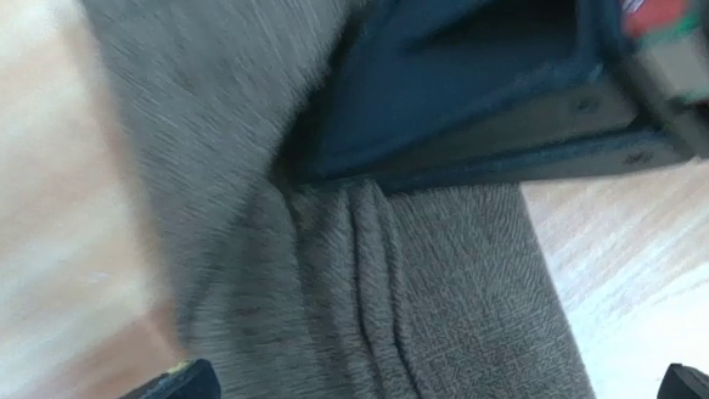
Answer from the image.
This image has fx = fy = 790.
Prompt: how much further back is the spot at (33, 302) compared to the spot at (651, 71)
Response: 6.4 centimeters

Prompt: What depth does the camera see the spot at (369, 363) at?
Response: 19.1 centimeters

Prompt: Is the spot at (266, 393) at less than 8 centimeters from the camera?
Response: no

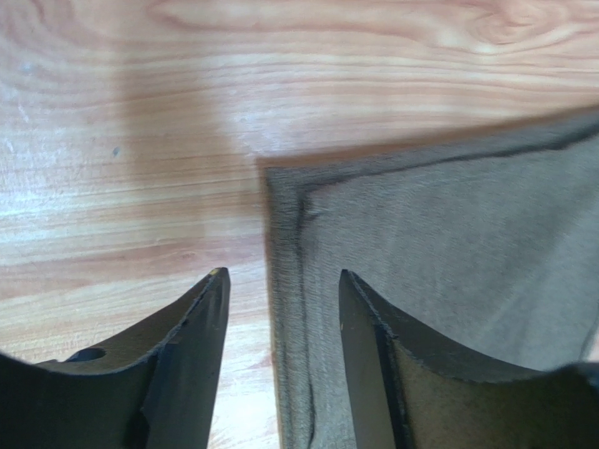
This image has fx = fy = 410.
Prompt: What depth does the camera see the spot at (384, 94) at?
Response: 17.0 centimeters

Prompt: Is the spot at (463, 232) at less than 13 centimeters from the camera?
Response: no

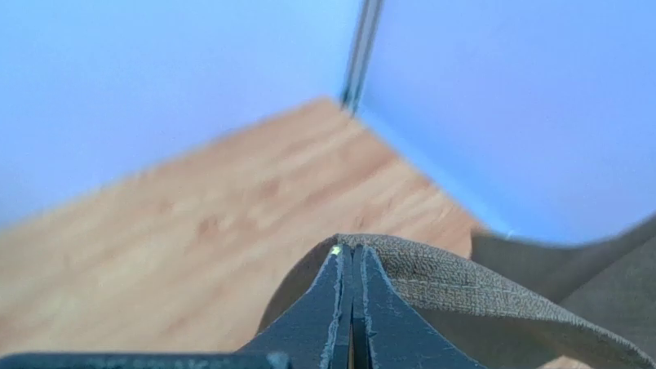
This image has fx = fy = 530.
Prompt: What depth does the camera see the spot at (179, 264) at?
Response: 73.4 centimeters

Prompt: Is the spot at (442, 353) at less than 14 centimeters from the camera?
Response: yes

